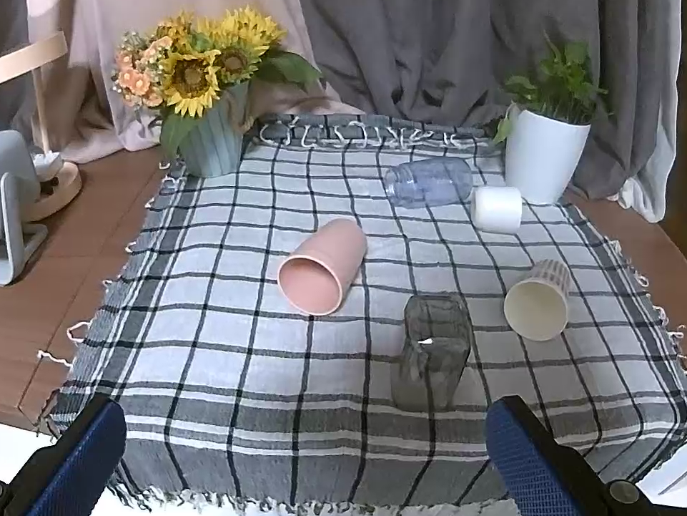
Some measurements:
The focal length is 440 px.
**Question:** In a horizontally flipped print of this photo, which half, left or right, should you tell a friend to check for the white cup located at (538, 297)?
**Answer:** left

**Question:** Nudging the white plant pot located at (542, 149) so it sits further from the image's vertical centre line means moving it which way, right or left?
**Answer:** right

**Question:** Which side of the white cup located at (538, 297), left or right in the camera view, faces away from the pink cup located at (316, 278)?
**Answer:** right

